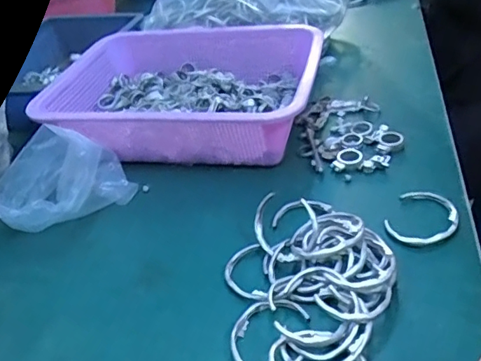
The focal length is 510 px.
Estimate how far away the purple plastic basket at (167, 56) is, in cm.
60.9
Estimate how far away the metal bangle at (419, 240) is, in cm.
44.5
